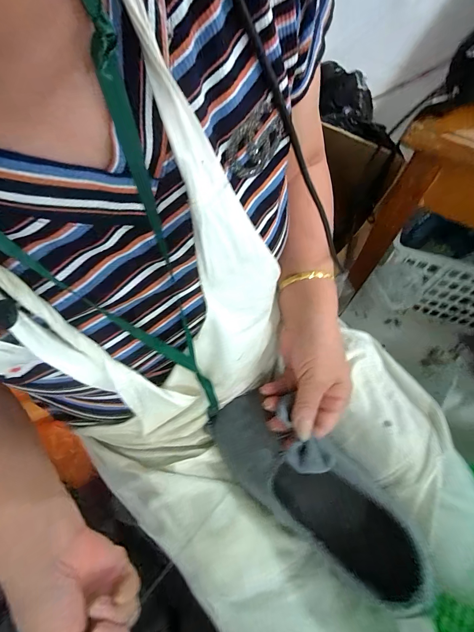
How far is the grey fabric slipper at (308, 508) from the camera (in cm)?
28.8
